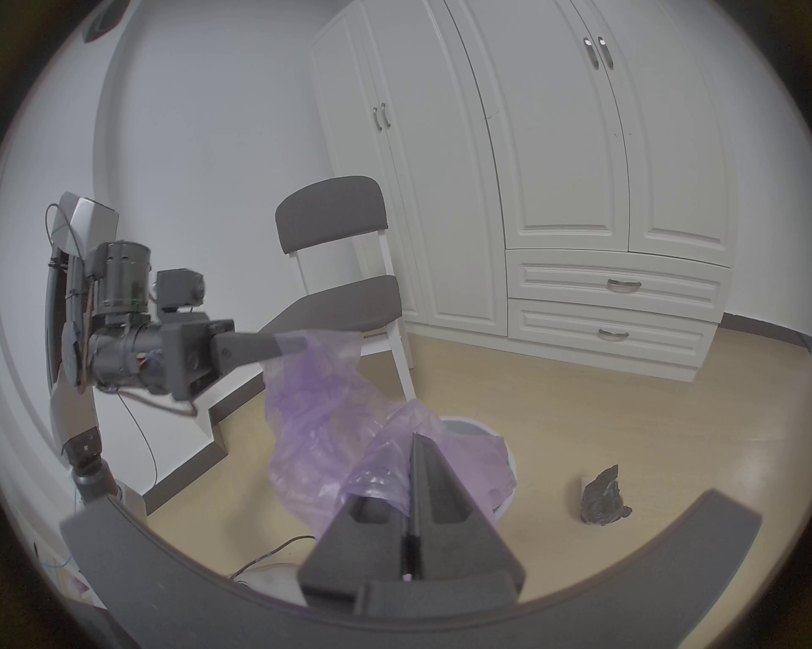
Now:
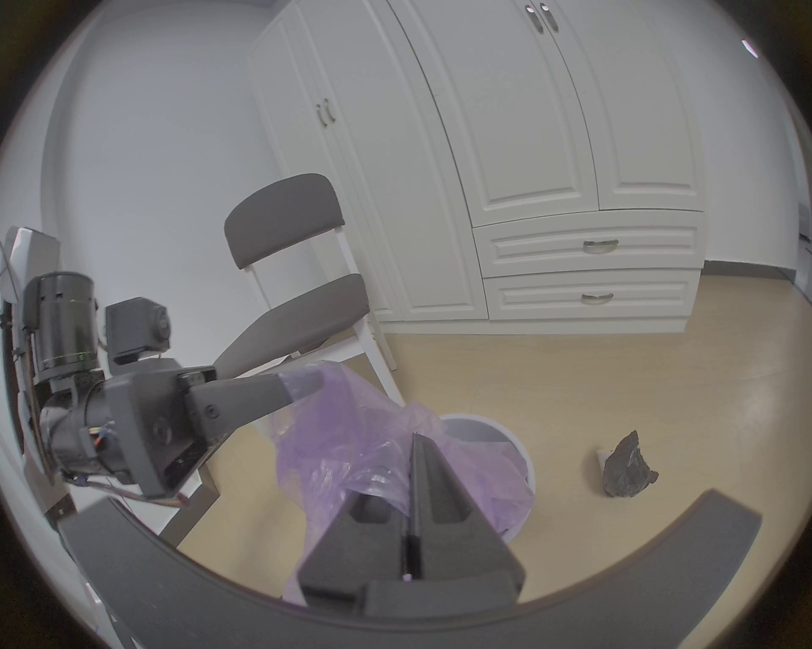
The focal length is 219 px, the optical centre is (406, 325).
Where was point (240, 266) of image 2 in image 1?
[285, 251]
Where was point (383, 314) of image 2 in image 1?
[409, 315]
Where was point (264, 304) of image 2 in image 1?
[303, 290]
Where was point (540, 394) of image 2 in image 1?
[541, 416]
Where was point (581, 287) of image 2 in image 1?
[599, 322]
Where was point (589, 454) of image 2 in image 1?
[573, 479]
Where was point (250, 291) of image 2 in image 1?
[292, 276]
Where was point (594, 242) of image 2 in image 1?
[619, 281]
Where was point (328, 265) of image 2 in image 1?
[364, 260]
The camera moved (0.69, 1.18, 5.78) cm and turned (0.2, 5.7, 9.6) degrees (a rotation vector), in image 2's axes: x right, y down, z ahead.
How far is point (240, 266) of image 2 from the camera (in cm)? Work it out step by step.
Match in image 1: (285, 251)
Lens distortion: too large to triangulate
Depth by eye ≈ 59.6 cm
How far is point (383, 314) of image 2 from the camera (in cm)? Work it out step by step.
Match in image 1: (409, 315)
Lens distortion: small
With the camera's turn undone = (409, 315) rotated by (-0.2, -5.7, -9.6) degrees = (386, 317)
Shift in x = 386 − 383 = 3 px, too small to triangulate
Depth by eye ≈ 110.2 cm
